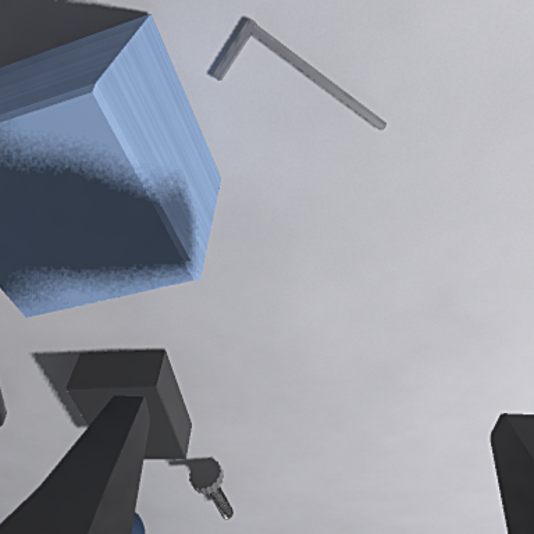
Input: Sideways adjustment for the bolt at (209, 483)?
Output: 46 mm to the left
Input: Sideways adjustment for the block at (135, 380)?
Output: 72 mm to the left
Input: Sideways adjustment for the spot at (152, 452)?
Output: 71 mm to the left
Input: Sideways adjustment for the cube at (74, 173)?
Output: 56 mm to the left
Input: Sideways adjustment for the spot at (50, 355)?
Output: 118 mm to the left
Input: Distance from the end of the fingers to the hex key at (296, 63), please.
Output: 104 mm
